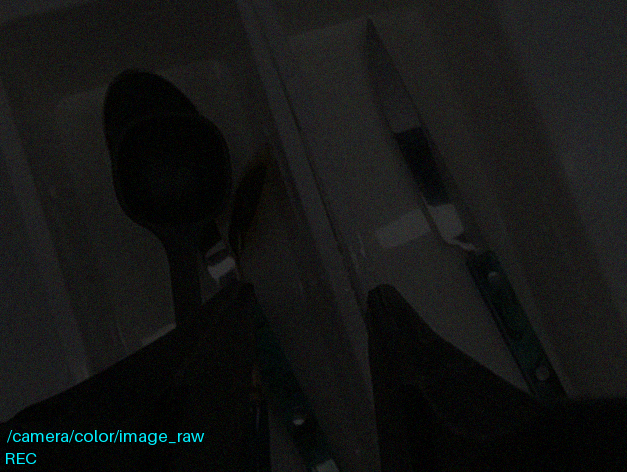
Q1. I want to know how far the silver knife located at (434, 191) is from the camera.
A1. roughly 27.9 centimetres

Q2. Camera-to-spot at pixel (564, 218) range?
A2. roughly 24.0 centimetres

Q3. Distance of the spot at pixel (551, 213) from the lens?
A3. roughly 24.6 centimetres

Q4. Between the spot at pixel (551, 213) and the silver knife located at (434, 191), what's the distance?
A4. roughly 5.4 centimetres

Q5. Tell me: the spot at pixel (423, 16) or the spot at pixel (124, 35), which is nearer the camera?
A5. the spot at pixel (124, 35)

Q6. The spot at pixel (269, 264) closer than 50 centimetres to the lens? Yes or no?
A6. yes

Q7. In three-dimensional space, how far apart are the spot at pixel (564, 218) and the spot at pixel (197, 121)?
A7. roughly 14.9 centimetres

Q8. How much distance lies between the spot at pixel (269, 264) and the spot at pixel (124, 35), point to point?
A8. roughly 11.0 centimetres

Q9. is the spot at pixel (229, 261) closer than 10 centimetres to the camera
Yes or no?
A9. no

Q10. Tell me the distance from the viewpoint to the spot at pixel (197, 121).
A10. roughly 24.5 centimetres

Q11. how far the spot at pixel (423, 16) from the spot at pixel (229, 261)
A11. roughly 14.8 centimetres

